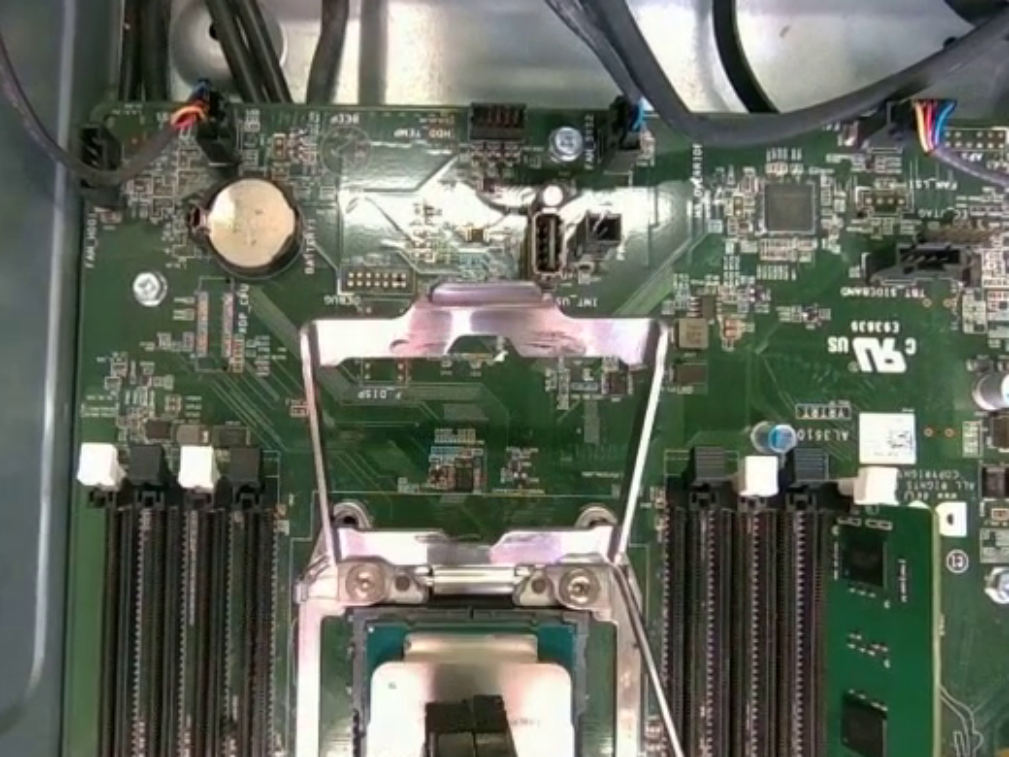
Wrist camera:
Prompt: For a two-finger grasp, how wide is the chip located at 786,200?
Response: 1.2 centimeters, roughly.

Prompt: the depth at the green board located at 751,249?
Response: Depth: 17.6 centimeters.

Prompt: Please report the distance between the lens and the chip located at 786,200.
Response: Close to 17.6 centimeters.

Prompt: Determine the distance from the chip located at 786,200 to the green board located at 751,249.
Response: Roughly 1.4 centimeters in a straight line.

